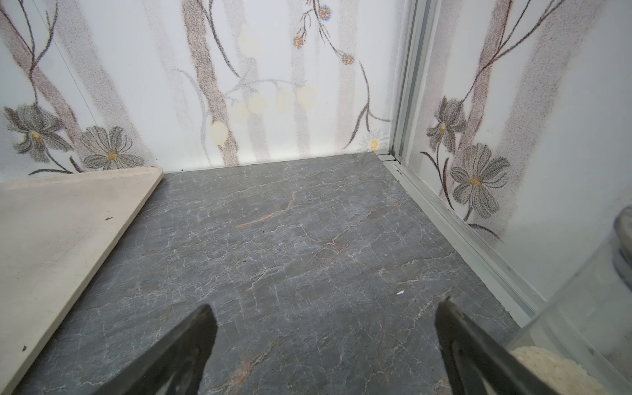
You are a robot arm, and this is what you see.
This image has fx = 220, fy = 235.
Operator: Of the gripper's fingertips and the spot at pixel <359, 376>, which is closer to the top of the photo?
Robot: the gripper's fingertips
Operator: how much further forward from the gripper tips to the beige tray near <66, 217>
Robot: 0.211 meters
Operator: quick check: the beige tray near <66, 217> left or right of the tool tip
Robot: left
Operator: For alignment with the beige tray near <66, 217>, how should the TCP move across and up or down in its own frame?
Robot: left 0.366 meters, down 0.089 meters
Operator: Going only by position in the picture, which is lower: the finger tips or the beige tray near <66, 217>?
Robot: the finger tips
